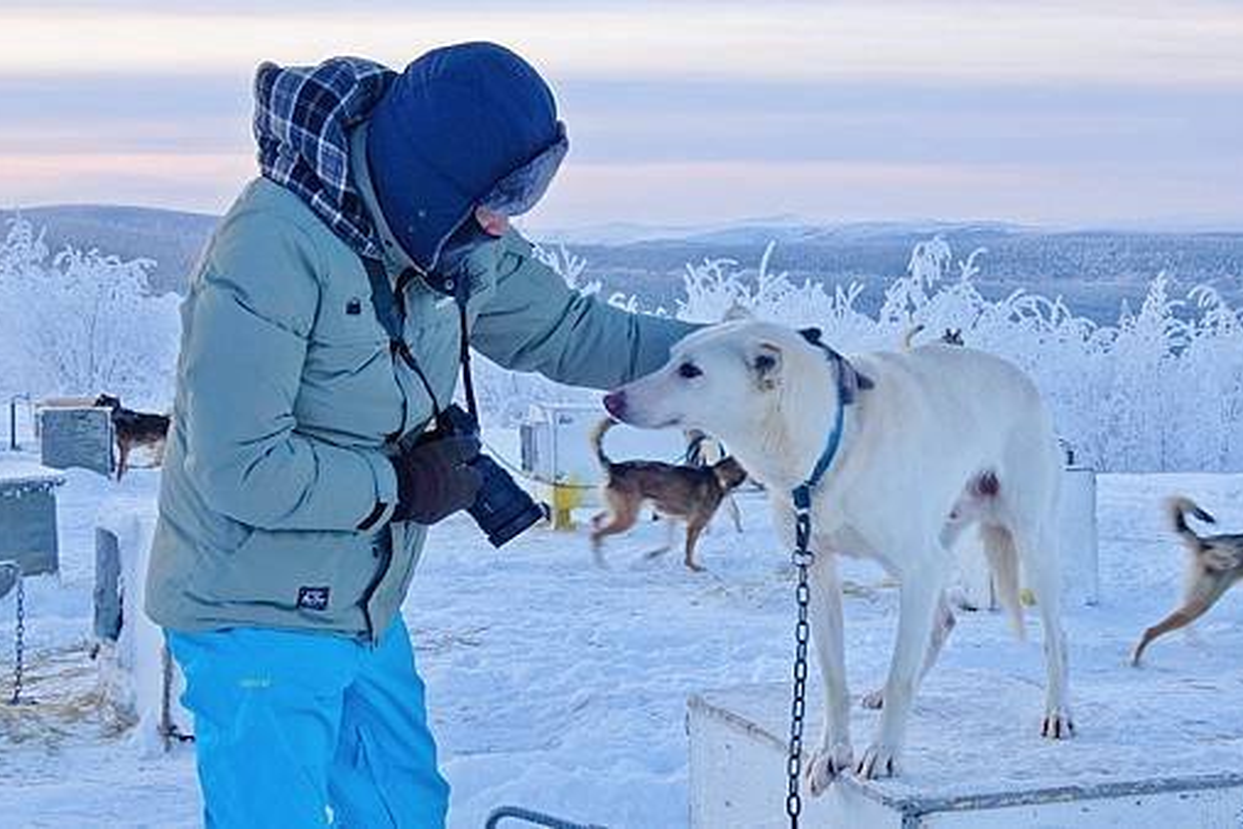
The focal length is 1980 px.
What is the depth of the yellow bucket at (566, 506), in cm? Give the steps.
Opposite edges: (566, 483), (564, 531)
Real size ≈ 33.5 cm
Size in the image = √((566 − 564)² + (531 − 483)²) = 48 px
Distance from the camera = focal length × real size ÷ size in the image = 1980 × 33.5 ÷ 48 = 1381.9 cm
